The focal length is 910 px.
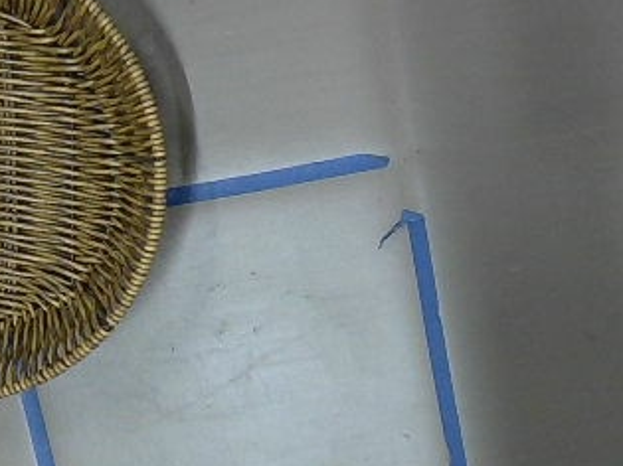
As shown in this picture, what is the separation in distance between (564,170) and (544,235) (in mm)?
38

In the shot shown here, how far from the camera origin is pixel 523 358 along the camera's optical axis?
51.2 centimetres

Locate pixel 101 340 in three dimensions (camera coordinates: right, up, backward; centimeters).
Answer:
(-11.1, -5.8, -49.7)

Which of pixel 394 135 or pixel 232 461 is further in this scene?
pixel 232 461

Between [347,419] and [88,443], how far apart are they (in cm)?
15.3

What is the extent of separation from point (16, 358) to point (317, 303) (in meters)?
0.169

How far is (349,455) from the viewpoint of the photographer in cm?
53.0

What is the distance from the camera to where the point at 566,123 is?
492mm

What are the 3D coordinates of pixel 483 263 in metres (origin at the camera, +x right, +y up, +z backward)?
(0.097, -0.017, -0.507)

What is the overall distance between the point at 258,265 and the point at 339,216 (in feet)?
0.177

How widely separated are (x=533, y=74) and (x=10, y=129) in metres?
0.287

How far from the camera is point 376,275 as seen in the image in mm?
514

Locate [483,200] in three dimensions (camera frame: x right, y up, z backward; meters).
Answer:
(0.096, 0.018, -0.503)

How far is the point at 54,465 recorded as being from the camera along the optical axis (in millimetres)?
548

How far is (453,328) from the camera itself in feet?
1.687

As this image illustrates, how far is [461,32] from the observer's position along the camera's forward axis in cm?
49.2

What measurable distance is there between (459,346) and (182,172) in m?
0.184

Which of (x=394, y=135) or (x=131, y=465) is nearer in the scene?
(x=394, y=135)

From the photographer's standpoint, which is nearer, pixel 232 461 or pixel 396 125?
pixel 396 125

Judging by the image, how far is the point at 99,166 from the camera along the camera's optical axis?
1.693ft

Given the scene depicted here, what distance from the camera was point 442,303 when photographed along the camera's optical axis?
20.19 inches
